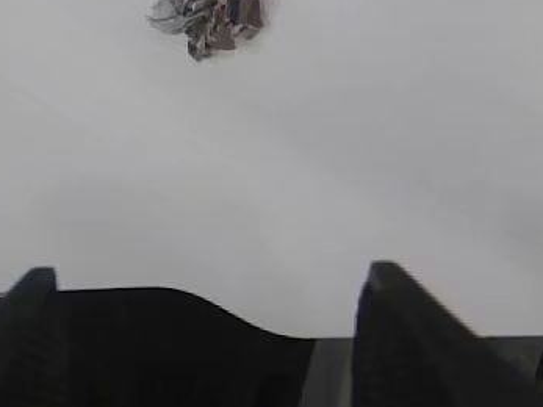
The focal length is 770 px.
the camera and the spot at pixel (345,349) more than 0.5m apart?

Yes.

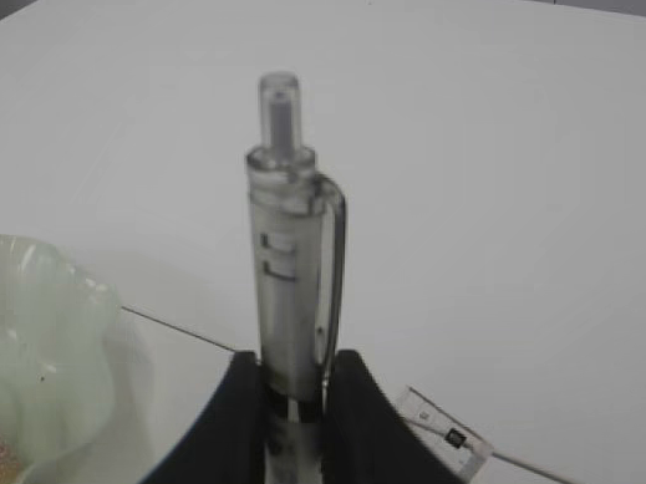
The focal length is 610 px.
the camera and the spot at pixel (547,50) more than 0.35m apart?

Yes.

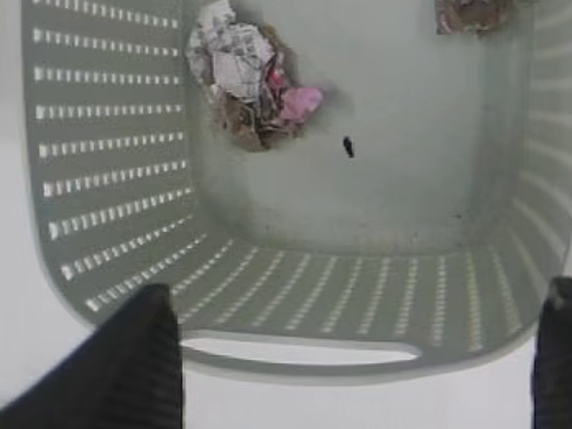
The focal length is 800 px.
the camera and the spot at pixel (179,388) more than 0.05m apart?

Yes.

